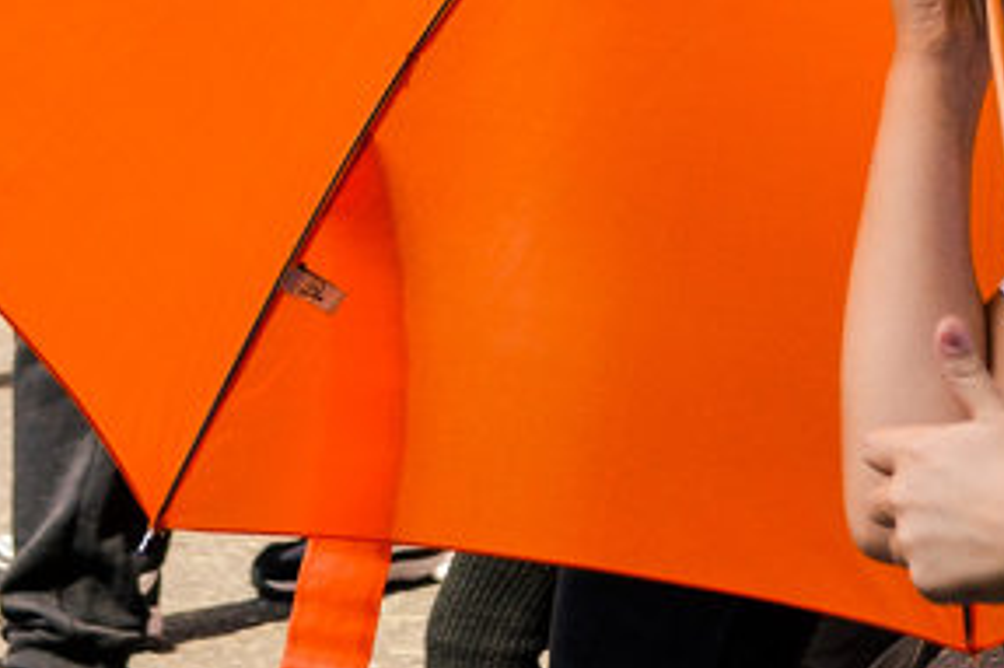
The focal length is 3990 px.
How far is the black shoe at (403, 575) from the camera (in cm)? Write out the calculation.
Opposite edges: (249, 574), (438, 574)
Physical size across the view ≈ 25.7 cm
Size in the image = 438 - 249 = 189 px
Distance from the camera = focal length * physical size / size in the image = 3990 * 25.7 / 189 = 542.6 cm
